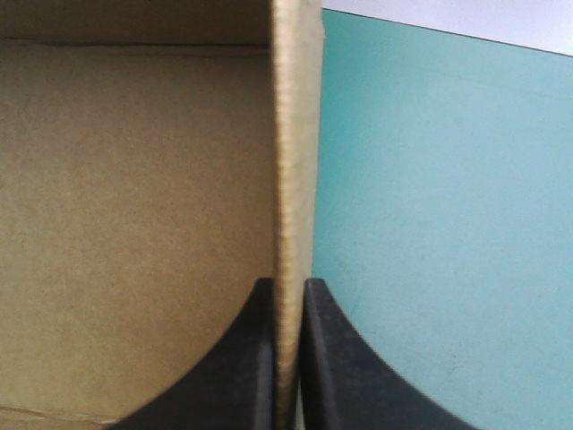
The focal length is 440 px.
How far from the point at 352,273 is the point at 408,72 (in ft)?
0.72

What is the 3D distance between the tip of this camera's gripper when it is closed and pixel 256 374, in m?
0.05

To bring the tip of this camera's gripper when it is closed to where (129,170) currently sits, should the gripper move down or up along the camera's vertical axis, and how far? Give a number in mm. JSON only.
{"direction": "up", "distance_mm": 43}

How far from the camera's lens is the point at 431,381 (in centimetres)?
33.1

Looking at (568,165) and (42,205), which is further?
(568,165)

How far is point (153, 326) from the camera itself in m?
0.21

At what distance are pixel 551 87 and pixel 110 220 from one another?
41.5cm

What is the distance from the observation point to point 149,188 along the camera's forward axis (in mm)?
209

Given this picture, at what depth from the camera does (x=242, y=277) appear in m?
0.20

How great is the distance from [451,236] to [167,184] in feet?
0.85

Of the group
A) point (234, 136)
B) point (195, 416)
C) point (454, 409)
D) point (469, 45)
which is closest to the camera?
point (195, 416)

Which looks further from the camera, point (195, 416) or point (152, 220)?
point (152, 220)

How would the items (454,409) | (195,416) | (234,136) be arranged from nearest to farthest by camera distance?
(195,416)
(234,136)
(454,409)

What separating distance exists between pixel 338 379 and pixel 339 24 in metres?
0.47

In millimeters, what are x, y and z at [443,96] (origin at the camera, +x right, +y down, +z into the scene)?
(154, -96, 435)

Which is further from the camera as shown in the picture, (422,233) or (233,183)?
(422,233)

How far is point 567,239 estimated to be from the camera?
0.36 m

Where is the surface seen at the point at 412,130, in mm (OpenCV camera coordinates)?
(121, -61, 423)

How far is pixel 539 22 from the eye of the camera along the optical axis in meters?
0.46

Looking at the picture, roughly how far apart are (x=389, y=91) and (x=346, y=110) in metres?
0.05

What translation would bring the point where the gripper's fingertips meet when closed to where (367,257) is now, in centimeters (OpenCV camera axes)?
(6.8, 2.2, 25.4)

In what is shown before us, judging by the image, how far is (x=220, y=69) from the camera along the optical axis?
20.2 centimetres

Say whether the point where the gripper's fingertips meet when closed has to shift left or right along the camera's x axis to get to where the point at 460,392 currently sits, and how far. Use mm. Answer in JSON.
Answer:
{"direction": "right", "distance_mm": 126}

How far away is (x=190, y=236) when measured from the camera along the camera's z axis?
0.680ft

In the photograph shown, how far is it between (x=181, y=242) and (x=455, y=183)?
0.28 m

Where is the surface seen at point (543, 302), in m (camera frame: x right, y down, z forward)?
(0.199, 0.084, 0.346)

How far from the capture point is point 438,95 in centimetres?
43.6
